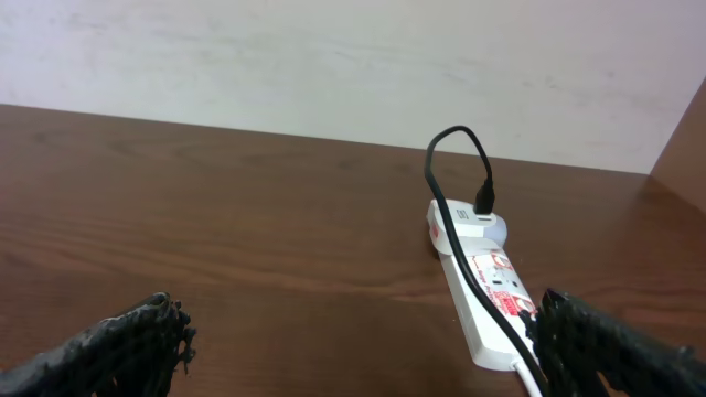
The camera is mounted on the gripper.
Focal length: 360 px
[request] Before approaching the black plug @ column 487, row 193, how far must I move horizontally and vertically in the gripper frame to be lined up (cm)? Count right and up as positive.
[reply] (+13.2, -7.1)
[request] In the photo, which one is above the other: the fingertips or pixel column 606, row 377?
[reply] the fingertips
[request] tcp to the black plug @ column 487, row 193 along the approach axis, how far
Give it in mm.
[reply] 248
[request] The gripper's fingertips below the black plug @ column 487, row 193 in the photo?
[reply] yes
